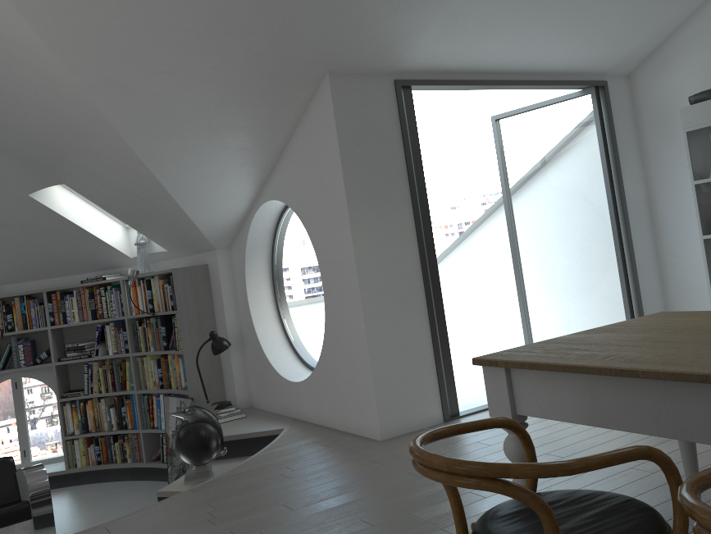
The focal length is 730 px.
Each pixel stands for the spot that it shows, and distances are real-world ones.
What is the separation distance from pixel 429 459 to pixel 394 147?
142 inches

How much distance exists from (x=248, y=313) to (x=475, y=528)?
191 inches

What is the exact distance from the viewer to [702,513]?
113 cm

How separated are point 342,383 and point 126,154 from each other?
2.19 m

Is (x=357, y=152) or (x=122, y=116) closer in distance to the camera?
(x=122, y=116)

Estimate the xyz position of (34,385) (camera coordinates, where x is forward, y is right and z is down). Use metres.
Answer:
(29.80, -13.10, 4.80)

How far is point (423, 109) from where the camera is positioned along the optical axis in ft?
68.0

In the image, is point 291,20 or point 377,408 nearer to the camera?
point 291,20

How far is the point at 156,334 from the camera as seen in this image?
7.24 m

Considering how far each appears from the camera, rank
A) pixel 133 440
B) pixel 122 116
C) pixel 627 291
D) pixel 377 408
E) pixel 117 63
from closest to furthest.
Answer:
1. pixel 117 63
2. pixel 122 116
3. pixel 377 408
4. pixel 627 291
5. pixel 133 440

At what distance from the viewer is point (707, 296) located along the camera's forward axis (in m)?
5.97

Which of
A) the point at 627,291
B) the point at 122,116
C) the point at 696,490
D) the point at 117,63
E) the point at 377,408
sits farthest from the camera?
the point at 627,291

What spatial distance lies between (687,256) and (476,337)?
3.16 m

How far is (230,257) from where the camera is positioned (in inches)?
265

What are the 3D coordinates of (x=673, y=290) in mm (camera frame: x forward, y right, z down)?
(6232, 2717, 201)

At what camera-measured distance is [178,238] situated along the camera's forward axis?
267 inches

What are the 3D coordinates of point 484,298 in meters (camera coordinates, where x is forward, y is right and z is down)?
(8.58, 1.51, 0.36)

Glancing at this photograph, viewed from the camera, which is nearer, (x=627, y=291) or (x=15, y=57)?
(x=15, y=57)

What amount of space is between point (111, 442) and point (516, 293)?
4.59m

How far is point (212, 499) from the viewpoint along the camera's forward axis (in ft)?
13.3

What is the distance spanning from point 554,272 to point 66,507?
22.3 metres

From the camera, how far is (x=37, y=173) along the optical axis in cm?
632

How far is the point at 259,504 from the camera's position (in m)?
3.85
